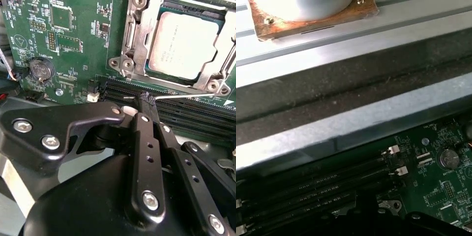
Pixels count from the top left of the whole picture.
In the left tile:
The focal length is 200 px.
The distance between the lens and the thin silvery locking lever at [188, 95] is 16.5 centimeters.
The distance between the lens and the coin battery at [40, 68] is 17.9 centimeters.
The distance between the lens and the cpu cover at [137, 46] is 14.2 centimeters.
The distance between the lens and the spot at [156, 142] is 9.9 centimeters.
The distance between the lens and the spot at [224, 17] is 11.9 centimeters.
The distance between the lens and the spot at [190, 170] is 8.7 centimeters.
